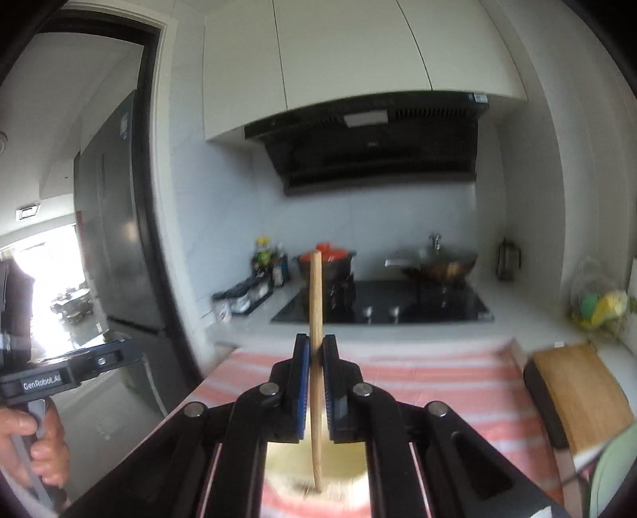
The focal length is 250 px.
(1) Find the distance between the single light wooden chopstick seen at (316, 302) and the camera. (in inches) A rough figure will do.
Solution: 5 in
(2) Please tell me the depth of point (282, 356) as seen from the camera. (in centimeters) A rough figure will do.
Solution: 71 cm
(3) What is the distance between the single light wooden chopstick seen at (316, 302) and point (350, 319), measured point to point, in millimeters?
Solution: 674 mm
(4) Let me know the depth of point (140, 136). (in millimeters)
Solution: 591 mm
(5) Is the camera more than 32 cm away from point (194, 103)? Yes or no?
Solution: Yes
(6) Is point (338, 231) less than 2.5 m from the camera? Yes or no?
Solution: Yes
